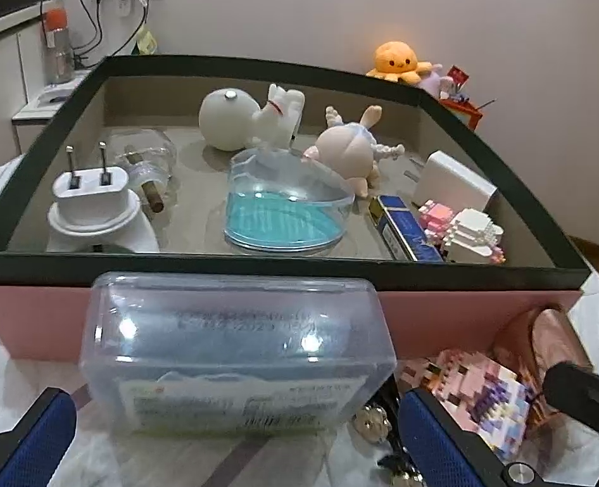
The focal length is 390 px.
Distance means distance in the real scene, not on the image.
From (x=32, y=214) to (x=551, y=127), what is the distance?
1.830 m

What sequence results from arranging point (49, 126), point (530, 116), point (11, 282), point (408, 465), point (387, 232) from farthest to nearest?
point (530, 116) > point (387, 232) > point (49, 126) > point (408, 465) > point (11, 282)

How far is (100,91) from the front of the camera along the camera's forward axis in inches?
10.01

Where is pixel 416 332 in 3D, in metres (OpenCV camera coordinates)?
(0.050, 0.035, 0.155)

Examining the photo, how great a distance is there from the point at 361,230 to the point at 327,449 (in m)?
0.132

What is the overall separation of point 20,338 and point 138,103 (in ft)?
0.741

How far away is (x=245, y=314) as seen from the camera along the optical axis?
0.104 metres

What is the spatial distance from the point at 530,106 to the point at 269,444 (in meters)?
1.690

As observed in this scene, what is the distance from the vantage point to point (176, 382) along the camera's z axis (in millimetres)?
92

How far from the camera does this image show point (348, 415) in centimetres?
13.0

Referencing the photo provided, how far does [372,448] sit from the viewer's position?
0.447 feet

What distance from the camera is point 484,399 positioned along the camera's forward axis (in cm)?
14.2

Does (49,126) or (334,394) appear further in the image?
(49,126)

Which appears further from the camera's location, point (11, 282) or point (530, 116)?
point (530, 116)

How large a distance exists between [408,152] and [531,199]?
145 mm

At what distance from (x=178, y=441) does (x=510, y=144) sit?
171.3 centimetres

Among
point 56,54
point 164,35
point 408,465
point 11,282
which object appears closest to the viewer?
point 11,282

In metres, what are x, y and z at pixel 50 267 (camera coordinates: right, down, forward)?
(-0.075, 0.006, 0.102)

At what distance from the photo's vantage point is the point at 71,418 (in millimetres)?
87

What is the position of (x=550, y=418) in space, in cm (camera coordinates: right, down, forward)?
(11.4, 7.1, 13.3)

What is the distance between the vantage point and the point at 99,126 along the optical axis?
9.93 inches

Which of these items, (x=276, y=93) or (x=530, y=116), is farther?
(x=530, y=116)

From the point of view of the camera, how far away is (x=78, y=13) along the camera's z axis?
39.03 inches
